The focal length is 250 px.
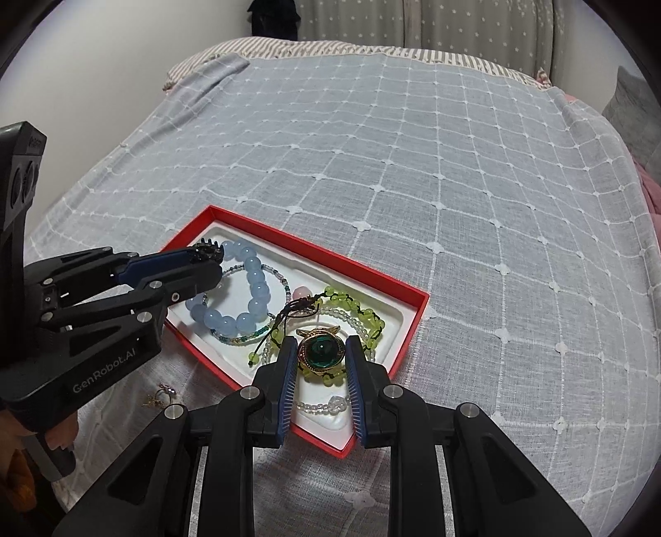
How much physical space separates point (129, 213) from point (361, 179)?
0.352 metres

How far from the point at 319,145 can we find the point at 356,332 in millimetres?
320

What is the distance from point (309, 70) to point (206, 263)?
77.9cm

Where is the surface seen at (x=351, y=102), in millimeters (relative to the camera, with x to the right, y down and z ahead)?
(67, -417, 491)

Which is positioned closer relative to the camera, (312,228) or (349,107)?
(312,228)

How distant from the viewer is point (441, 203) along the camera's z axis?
257 millimetres

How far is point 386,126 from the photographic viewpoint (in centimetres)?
40.6

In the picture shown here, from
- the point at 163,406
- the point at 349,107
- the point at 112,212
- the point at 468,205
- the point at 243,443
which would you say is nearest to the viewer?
the point at 243,443

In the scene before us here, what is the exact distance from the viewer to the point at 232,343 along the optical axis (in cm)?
13.9

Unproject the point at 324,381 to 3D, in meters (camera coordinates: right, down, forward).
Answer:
(0.001, 0.050, 0.116)

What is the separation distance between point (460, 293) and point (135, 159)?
2.389 ft

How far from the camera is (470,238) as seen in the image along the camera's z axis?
0.731 ft

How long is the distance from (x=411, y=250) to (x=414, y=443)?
7.35 inches

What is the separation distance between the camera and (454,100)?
1.379ft

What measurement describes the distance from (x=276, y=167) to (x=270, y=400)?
12.28 inches

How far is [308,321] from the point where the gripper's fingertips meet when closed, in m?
0.019

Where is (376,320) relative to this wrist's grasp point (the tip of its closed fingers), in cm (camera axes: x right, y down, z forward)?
(2.8, -1.4, 0.5)

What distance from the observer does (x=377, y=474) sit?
0.115m

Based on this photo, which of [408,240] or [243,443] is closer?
[243,443]

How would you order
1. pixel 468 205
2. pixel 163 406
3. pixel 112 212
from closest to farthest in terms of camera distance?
pixel 163 406 < pixel 468 205 < pixel 112 212

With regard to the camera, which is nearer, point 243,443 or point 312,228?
point 243,443

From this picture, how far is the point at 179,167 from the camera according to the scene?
36.9cm

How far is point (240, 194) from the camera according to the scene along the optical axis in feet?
0.938

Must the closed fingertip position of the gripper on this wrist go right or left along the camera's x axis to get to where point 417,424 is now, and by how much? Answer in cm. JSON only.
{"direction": "right", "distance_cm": 2.6}

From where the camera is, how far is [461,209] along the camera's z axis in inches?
9.85

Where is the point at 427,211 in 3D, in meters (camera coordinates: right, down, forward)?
(0.112, -0.073, 0.249)

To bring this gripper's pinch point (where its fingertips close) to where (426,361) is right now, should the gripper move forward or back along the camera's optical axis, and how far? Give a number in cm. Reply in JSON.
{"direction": "forward", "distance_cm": 2.8}
